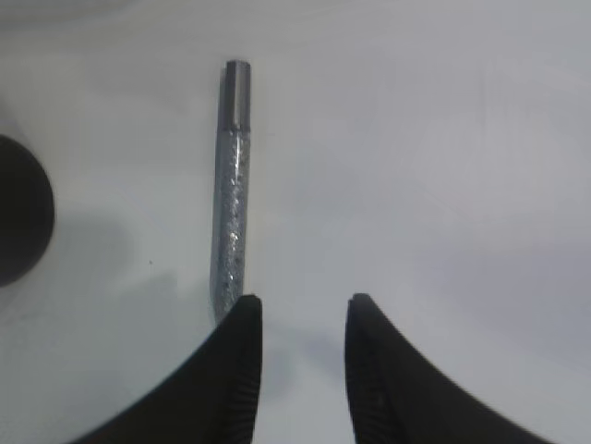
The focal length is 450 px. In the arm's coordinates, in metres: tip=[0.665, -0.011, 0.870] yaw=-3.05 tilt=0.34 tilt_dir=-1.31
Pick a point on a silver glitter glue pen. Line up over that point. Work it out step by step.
Silver glitter glue pen: at (233, 156)
Going straight down, the gripper lands at: (313, 263)
Offset right in the image ≈ -0.039 m
Offset up in the image ≈ 0.052 m
Image right, in the arm's axes = (cos(yaw), sin(yaw)) = (cos(-3.05), sin(-3.05)) = (-0.996, -0.091)
Image up, in the arm's axes = (-sin(yaw), cos(yaw)) = (0.091, -0.996)
Move = offset right * image right + offset up * image up = -0.039 * (-0.996, -0.091) + 0.052 * (0.091, -0.996) = (0.044, -0.048) m
Target = tip + move = (0.665, -0.011) + (0.044, -0.048) = (0.709, -0.059) m
Length of the move = sqrt(0.044^2 + (-0.048)^2) = 0.065 m
Lined up to begin with (within 0.02 m)? 0.065 >= 0.02, so no
